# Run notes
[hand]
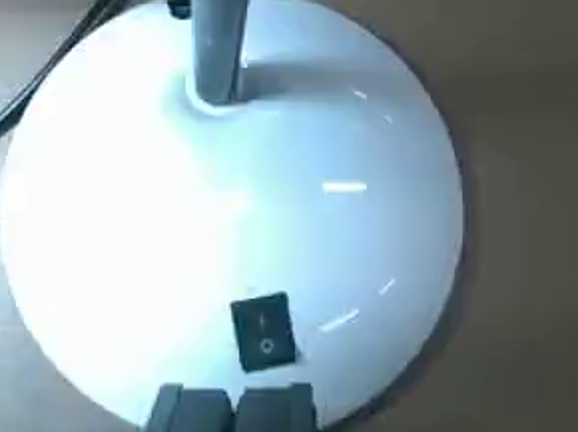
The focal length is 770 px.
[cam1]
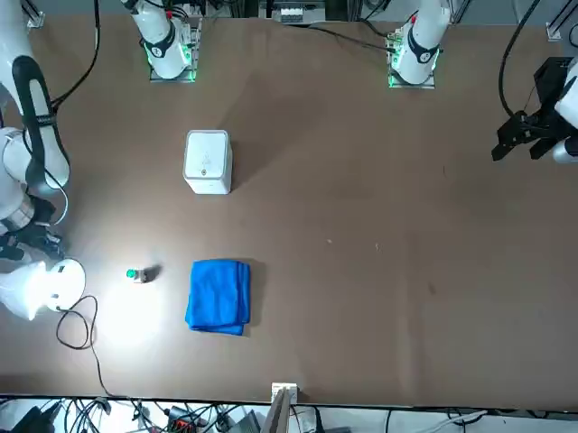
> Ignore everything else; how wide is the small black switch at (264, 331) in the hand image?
1.5 cm
